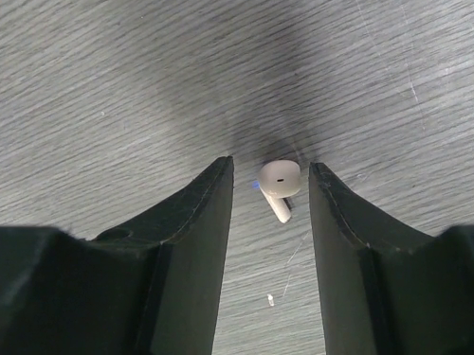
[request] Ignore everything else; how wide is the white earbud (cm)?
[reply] 1.5 centimetres
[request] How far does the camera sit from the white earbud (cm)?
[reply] 14.6 centimetres
